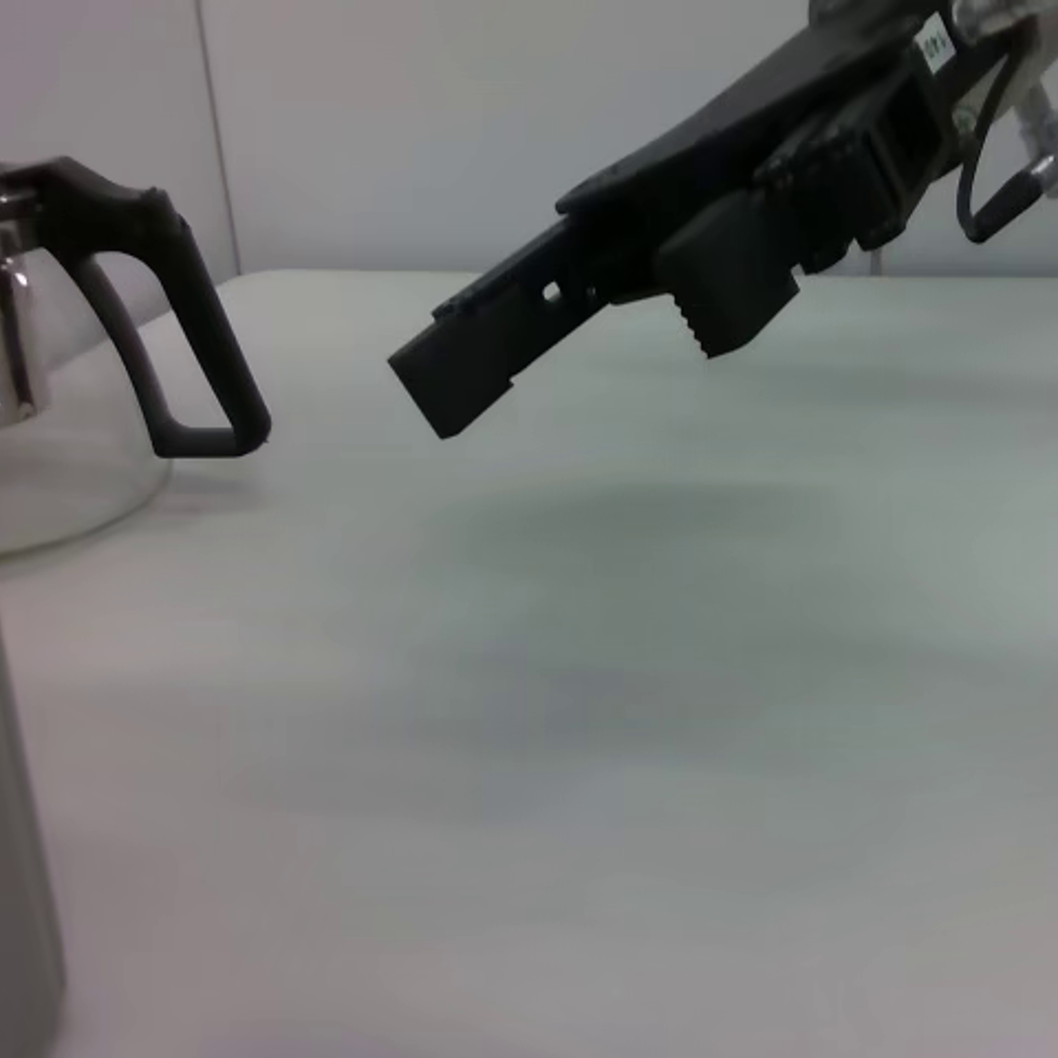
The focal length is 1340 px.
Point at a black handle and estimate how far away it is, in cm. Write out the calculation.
Pixel: (87, 219)
Edge pixels: (75, 160), (236, 457)
Span in the image = sqrt((236 - 75)^2 + (457 - 160)^2) = 338 px
Physical span ≈ 10.9 cm
Depth = focal length * physical span / span in the image = 1340 * 10.9 / 338 = 43.2 cm
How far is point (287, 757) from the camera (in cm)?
33.2
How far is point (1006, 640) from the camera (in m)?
0.368
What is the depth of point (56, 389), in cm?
61.1
